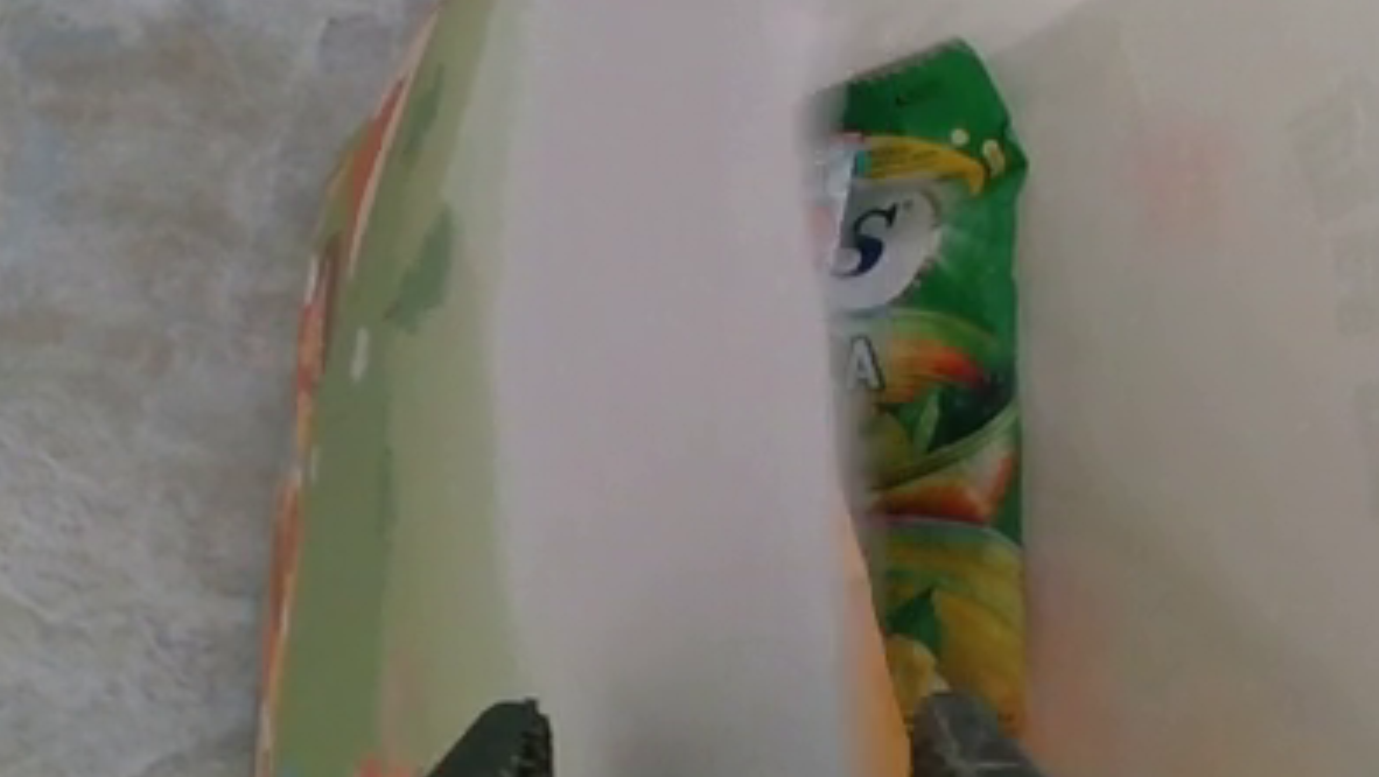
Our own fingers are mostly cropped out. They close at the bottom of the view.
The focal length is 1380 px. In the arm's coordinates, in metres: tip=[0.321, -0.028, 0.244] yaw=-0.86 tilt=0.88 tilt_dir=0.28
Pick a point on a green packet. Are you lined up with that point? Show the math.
Green packet: pixel (922, 397)
Where the gripper would land if it went straight down: (250, 736)
Gap right in the image ≈ 0.111 m
Gap up in the image ≈ 0.065 m
Image right, in the arm's axes = (cos(yaw), sin(yaw)) = (cos(-0.86), sin(-0.86)) = (0.652, -0.758)
Image up, in the arm's axes = (-sin(yaw), cos(yaw)) = (0.758, 0.652)
Move = gap right × image right + gap up × image up = 0.111 × (0.652, -0.758) + 0.065 × (0.758, 0.652) = (0.122, -0.042) m
Goal = tip + move = (0.321, -0.028) + (0.122, -0.042) = (0.443, -0.070) m
Length of the move = √(0.122² + (-0.042)²) = 0.129 m
Lined up (within 0.02 m)? 0.129 ≥ 0.02, so no
